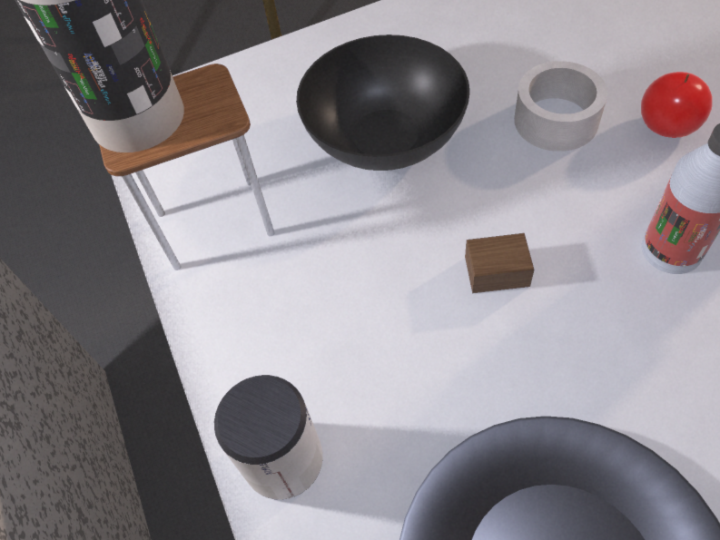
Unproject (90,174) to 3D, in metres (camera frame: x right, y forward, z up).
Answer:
(-0.671, 1.718, 0.237)

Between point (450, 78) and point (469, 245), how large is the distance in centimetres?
23.3

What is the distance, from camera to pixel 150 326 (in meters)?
1.465

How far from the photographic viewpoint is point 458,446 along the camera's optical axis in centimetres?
61.0

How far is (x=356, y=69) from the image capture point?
33.75 inches

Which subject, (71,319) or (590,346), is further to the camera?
(71,319)

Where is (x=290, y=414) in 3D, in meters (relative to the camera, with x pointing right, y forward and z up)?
(-0.055, 0.541, -0.113)

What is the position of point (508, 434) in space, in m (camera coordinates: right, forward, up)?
(0.132, 0.614, -0.146)

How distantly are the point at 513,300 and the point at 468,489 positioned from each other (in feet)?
0.664

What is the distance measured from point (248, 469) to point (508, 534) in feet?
0.740

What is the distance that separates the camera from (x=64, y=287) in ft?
5.045

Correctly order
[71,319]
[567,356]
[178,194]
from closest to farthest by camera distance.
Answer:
[567,356] < [178,194] < [71,319]

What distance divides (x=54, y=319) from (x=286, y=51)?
0.642m

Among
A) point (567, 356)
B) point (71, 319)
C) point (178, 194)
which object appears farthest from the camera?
point (71, 319)

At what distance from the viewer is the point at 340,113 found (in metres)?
0.853

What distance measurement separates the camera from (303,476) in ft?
1.924

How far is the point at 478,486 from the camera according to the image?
598 mm

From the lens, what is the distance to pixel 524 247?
69.8cm

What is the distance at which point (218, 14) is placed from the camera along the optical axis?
2023mm

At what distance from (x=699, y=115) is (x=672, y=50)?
6.76 inches

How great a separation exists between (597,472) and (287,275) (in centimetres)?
36.2
